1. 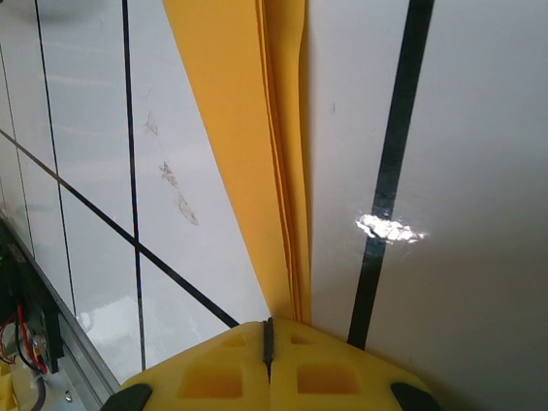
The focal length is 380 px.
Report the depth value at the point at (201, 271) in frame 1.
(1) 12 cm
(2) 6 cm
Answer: 1
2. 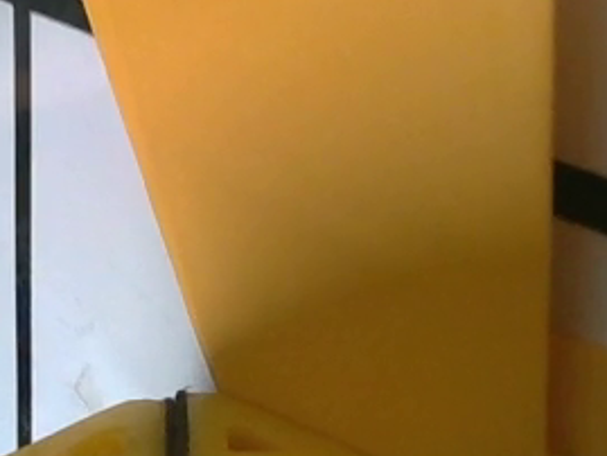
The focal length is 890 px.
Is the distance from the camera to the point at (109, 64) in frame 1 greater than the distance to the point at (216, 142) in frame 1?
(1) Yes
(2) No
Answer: 1
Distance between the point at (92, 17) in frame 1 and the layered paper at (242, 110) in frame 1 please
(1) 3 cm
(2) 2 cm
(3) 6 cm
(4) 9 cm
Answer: 4
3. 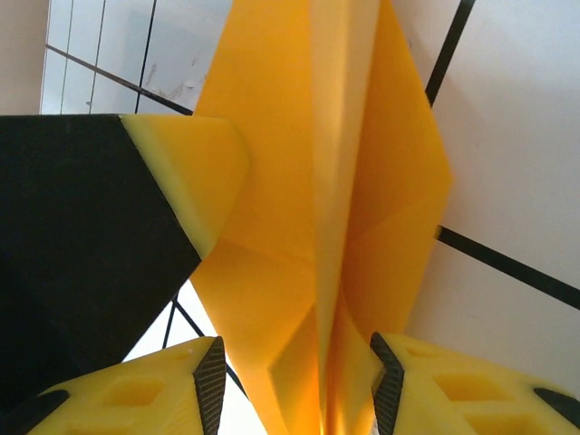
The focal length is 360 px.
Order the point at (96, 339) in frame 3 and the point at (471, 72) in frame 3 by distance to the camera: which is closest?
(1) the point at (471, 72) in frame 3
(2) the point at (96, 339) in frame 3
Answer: 2
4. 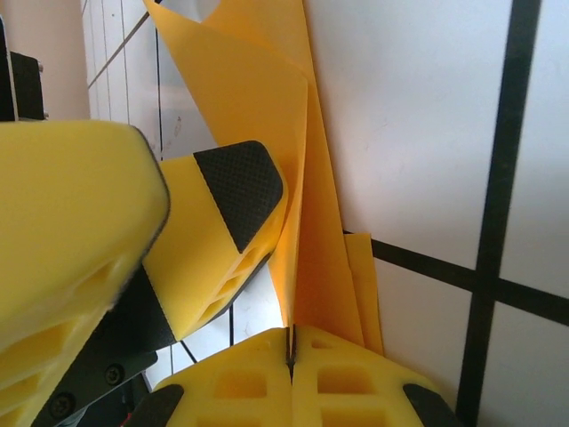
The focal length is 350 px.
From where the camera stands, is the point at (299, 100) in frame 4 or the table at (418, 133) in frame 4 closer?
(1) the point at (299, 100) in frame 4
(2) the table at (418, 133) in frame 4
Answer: 2
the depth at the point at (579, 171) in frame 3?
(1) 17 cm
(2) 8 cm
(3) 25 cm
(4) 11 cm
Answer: 2
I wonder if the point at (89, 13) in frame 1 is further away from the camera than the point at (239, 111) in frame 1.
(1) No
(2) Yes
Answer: 2
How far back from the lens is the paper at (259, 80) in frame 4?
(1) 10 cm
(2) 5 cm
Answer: 1
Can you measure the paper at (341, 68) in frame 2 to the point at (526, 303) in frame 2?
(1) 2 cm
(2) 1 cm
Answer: 1
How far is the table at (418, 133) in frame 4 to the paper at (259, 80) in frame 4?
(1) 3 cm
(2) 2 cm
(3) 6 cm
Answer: 3
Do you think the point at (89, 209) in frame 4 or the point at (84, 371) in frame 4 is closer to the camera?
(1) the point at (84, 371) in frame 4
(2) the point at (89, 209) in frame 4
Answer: 2
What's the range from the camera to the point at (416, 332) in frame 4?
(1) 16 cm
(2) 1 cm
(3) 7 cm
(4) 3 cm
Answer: 3
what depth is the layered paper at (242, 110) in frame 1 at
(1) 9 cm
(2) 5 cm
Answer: 1
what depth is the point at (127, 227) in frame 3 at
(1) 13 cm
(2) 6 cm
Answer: 2
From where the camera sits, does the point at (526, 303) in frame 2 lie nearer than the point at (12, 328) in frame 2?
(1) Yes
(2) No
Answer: 1
